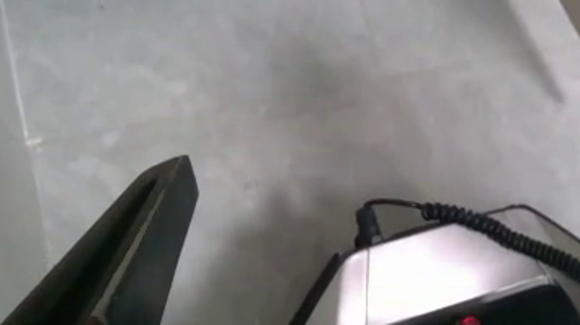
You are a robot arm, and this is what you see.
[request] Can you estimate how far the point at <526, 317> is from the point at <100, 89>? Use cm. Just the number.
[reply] 70.8
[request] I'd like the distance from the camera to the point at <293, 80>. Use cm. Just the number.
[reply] 92.3
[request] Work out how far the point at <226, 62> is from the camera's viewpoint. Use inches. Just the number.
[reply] 36.1
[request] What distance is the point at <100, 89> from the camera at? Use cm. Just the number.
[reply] 88.4
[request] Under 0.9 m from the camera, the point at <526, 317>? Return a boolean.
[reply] True
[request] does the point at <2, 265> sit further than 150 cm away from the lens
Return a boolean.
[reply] False
